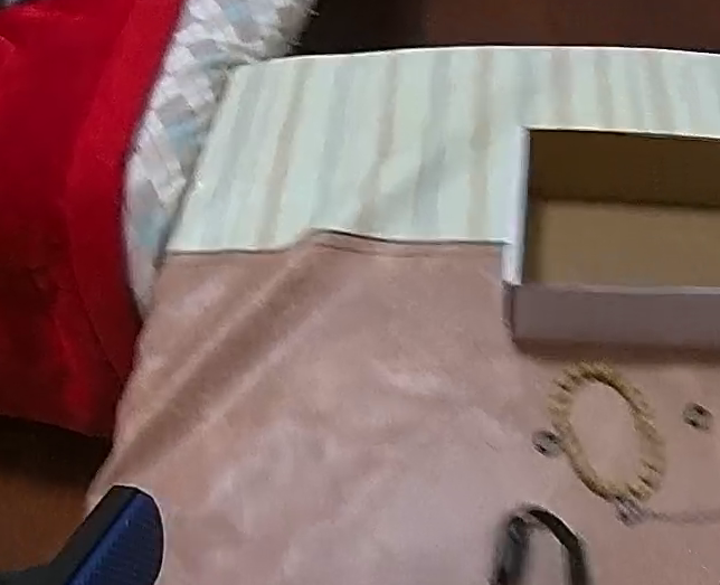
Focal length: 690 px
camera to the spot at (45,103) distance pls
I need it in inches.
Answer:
22.1
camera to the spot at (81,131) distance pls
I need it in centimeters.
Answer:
53.0
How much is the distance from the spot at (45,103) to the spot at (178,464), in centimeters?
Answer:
35.3
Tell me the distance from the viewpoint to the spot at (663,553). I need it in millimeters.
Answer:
342
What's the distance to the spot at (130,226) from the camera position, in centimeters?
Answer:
52.2
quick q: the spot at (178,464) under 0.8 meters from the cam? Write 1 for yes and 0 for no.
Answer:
1
